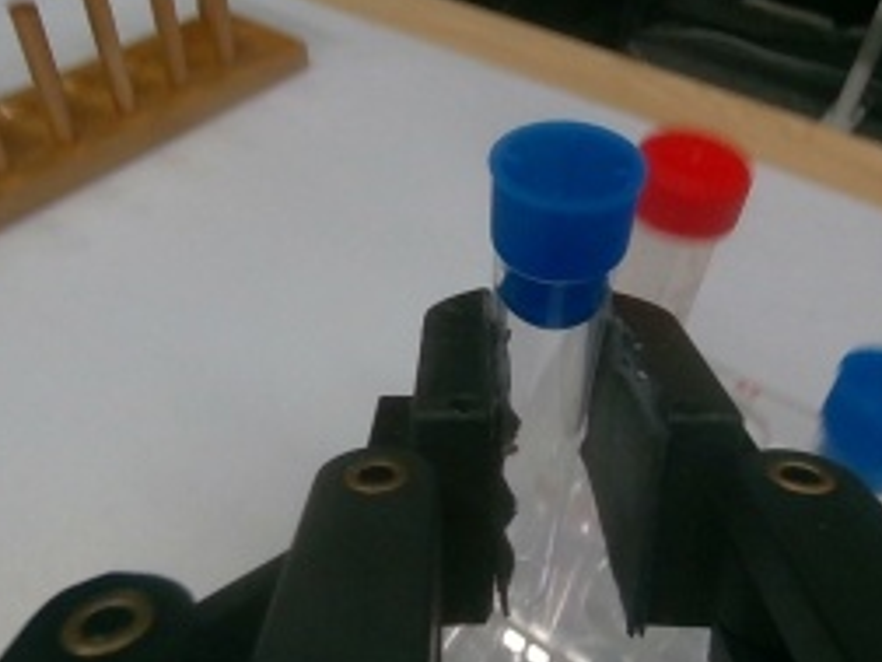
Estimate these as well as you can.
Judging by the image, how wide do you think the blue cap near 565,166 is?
About 1.2 cm.
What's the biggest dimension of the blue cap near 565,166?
About 1.8 cm.
